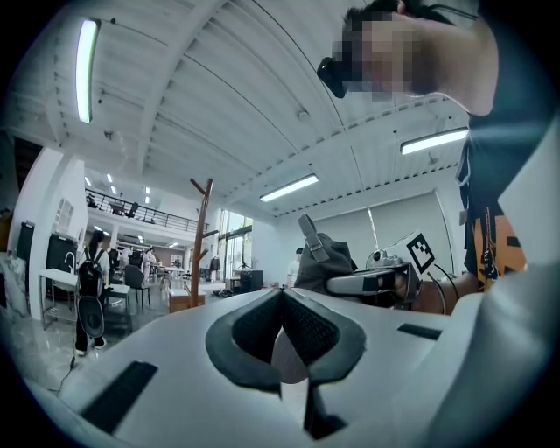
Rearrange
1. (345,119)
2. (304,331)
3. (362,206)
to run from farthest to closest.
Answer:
1. (362,206)
2. (345,119)
3. (304,331)

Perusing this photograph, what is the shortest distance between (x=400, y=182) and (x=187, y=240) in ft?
24.73

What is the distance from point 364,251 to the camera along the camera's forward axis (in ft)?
9.42

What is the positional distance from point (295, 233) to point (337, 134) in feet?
9.57

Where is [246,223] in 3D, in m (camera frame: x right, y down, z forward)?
(-1.278, 0.014, 4.765)

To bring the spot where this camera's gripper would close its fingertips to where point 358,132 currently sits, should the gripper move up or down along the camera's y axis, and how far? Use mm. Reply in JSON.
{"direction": "up", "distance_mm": 1238}

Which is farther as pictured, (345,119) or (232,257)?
(232,257)

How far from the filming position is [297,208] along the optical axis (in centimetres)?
390.8

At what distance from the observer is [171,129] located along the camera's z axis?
1229 millimetres

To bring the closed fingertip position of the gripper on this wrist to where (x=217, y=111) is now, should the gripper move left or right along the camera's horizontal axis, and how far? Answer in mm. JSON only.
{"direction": "left", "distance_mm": 736}

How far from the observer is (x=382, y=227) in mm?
2711

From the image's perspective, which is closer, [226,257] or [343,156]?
[343,156]

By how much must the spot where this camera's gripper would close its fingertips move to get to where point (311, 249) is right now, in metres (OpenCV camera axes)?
(0.037, -0.014, 0.082)

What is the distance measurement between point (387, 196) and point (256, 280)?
420.8cm

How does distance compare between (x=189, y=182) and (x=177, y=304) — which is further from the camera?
(x=189, y=182)

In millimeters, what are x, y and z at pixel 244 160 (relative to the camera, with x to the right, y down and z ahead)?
(-591, -1018, 1983)

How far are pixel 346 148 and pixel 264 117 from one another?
126.0 cm

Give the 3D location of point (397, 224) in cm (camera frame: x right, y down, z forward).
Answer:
(274.1, 3.0, 251.3)

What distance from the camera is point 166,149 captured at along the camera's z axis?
4.922ft

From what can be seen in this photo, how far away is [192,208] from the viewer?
513.4cm

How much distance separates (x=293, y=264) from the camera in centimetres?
289.4

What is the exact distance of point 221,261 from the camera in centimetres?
506.4

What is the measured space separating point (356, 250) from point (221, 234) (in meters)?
4.82

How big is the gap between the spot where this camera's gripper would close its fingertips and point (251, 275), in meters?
4.02

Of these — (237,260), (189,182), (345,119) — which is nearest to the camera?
(345,119)

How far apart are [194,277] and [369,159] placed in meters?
2.72

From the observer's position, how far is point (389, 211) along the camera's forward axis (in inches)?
104.67
